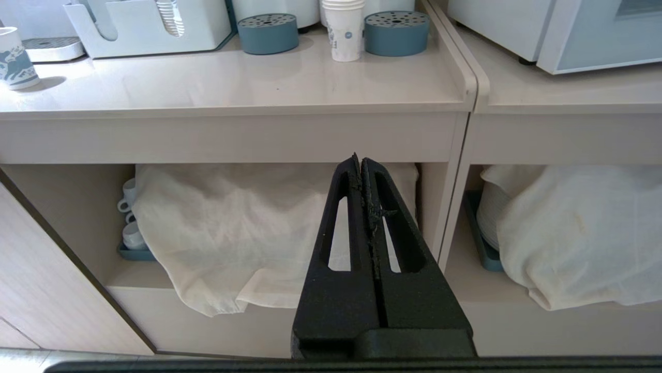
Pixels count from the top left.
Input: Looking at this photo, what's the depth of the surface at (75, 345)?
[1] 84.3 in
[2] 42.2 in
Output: 2
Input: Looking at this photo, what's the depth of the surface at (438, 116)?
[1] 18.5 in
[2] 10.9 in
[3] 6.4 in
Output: 1
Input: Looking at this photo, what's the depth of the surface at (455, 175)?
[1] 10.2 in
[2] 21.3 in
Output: 2
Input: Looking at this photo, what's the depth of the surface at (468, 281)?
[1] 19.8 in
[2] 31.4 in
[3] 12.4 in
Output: 2
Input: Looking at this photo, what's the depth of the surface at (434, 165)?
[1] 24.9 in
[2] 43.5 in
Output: 1
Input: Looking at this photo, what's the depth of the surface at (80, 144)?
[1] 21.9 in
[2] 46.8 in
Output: 1
